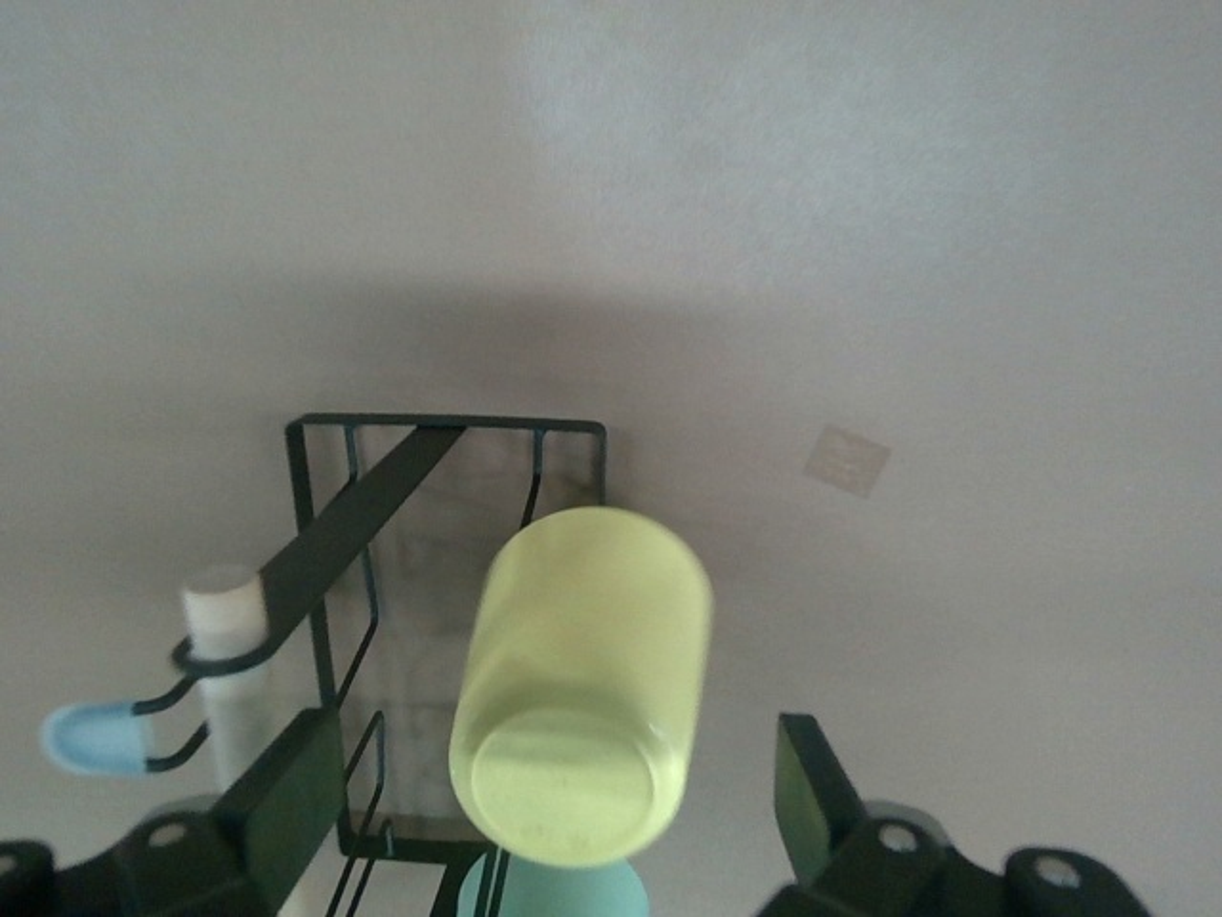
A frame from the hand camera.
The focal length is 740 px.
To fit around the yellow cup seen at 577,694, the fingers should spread 6 centimetres.
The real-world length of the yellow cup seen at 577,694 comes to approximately 10 centimetres.
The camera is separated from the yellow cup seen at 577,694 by 18 centimetres.
